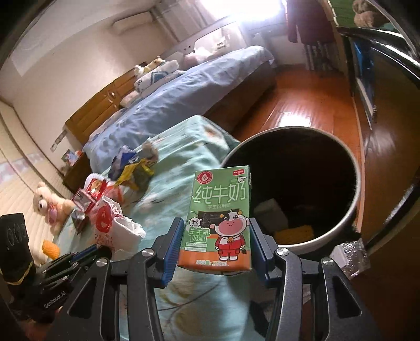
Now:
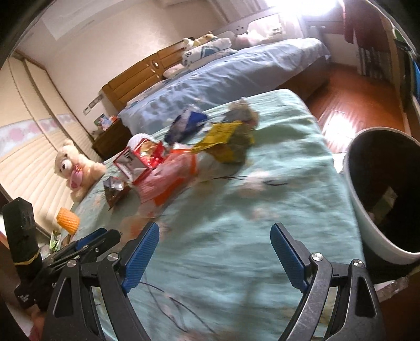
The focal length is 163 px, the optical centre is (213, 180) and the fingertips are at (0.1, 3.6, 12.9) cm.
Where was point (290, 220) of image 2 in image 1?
[162, 224]
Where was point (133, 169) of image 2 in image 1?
[84, 203]
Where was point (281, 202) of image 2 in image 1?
[159, 213]
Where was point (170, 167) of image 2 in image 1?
[104, 199]
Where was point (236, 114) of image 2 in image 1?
[143, 153]
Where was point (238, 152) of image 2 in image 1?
[141, 182]
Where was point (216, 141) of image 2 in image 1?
[124, 179]
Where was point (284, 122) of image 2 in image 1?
[177, 151]
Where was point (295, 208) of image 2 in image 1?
[166, 216]
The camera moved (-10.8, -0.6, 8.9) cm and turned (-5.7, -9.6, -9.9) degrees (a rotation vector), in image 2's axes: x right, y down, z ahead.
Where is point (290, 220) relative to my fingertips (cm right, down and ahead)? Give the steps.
Match in image 1: (162, 224)
Lens distortion: too large to triangulate
Estimated depth ≈ 12.8 cm
Right of the camera ≈ 6.8 cm
Down from the camera ≈ 3.5 cm
Offset = (right, down, depth) − fingertips = (6.8, 3.5, 12.8) − (0.1, 3.6, 12.9) = (6.7, -0.1, -0.1) cm
Between the fingers? no
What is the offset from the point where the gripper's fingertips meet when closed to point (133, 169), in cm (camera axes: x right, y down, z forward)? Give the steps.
Match in image 1: (84, 203)
Lens distortion: too large to triangulate
Estimated depth ≈ 18.9 cm
Right of the camera ≈ -10.1 cm
Down from the camera ≈ -1.4 cm
Offset = (right, down, depth) − fingertips = (-10.1, -1.4, 18.9) − (0.1, 3.6, 12.9) = (-10.2, -5.0, 6.0) cm
Between the fingers? no
